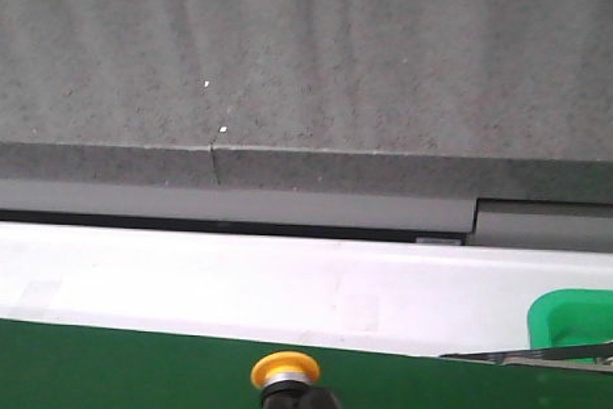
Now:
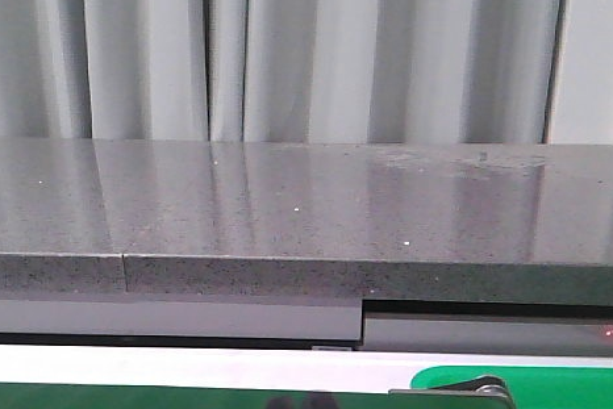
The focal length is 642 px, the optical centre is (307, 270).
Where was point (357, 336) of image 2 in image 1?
[468, 228]
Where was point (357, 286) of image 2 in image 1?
[473, 183]
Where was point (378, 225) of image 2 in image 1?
[503, 91]
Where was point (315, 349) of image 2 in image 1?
[419, 241]
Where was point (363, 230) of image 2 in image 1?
[485, 101]
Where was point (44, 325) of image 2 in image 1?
[139, 209]
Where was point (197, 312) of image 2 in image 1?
[294, 202]
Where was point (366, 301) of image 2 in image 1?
[482, 200]
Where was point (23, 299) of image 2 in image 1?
[115, 186]
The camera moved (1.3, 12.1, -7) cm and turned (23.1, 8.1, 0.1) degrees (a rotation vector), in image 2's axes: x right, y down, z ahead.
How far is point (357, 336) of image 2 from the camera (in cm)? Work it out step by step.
Match in image 1: (468, 228)
Lens distortion: small
With the camera's turn undone = (468, 228) rotated by (-23.1, -8.1, -0.1) degrees = (380, 493)
Parallax in y = 493 - 336 = 157 px
Pixels from centre = 493 - 270 = 223 px
Depth = (focal length · move down - pixels from centre · move ahead) / parallax = (642 · 12.1 - 223 · (-7)) / 157 = (7768.2 - (-1561)) / 157 = 9329.2 / 157 = 59.4 cm
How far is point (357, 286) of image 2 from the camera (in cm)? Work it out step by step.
Match in image 1: (473, 183)
Lens distortion: small
With the camera's turn undone = (473, 183) rotated by (-23.1, -8.1, -0.1) degrees = (381, 446)
Parallax in y = 446 - 286 = 160 px
Pixels from centre = 446 - 270 = 176 px
Depth = (focal length · move down - pixels from centre · move ahead) / parallax = (642 · 12.1 - 176 · (-7)) / 160 = (7768.2 - (-1232)) / 160 = 9000.2 / 160 = 56.3 cm
